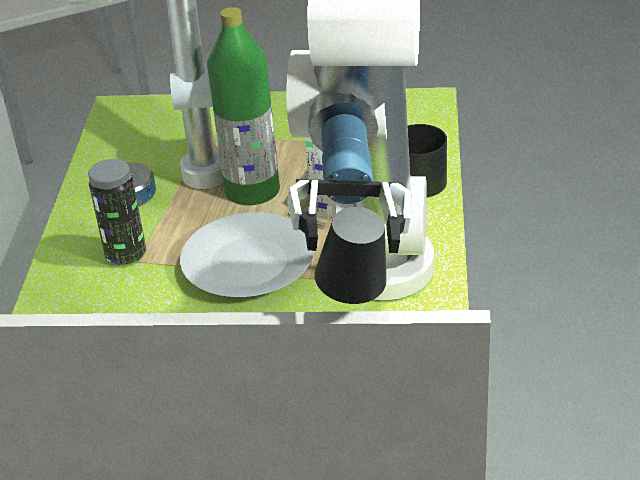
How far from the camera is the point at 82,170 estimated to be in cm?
198.2

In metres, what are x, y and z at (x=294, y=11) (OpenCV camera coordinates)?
(-0.088, -0.792, 4.167)

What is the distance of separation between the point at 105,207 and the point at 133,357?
1.304ft

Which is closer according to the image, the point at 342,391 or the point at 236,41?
the point at 342,391

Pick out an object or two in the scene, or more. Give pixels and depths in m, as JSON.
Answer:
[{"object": "jar", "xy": [117, 211], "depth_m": 1.710}, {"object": "bottle", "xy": [243, 113], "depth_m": 1.769}]

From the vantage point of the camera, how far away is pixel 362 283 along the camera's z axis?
1.274 m

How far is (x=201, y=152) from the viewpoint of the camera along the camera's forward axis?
1884 millimetres

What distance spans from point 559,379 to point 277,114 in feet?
3.337

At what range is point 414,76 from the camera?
12.376ft

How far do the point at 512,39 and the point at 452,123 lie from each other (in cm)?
199.0

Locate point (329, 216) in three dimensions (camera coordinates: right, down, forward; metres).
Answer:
(0.014, -0.036, 1.825)

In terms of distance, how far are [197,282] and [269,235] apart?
15.1 cm

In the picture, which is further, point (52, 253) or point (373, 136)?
point (52, 253)

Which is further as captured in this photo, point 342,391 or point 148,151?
point 148,151

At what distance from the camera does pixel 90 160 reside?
2.004 meters

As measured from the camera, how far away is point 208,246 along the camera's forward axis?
5.847 ft

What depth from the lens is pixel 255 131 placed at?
1.793m

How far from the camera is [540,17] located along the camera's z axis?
158.28 inches
